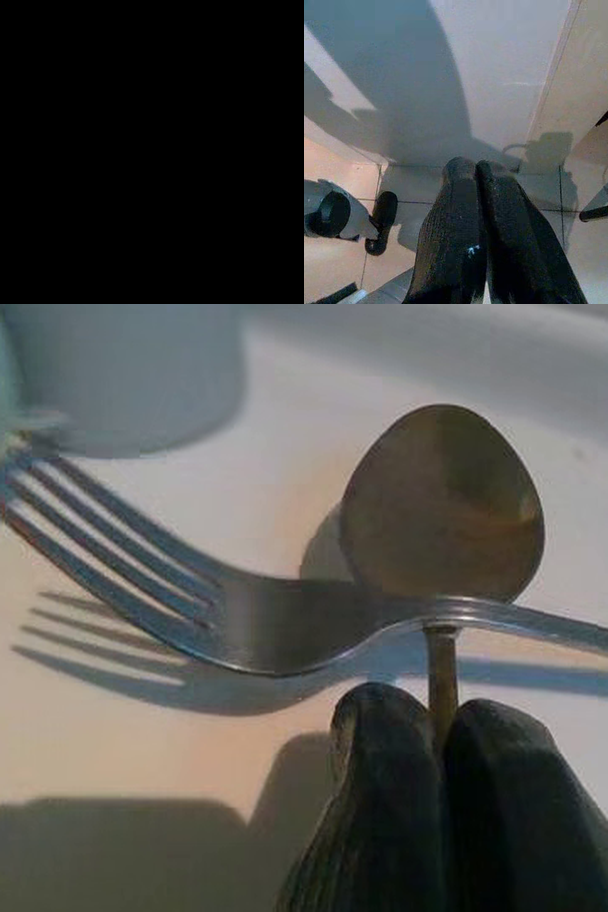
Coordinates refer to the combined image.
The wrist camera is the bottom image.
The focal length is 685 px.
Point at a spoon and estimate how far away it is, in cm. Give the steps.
Position in the image: (444, 504)
Endpoints: (341, 496), (542, 507)
Size in pixels = sqrt((542 - 341)^2 + (507 - 496)^2) = 201 px
Actual size ≈ 4.2 cm
Distance = focal length * actual size / size in pixels = 685 * 4.2 / 201 = 14.3 cm
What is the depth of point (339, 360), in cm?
24.4
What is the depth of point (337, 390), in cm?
23.7
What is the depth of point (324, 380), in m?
0.241
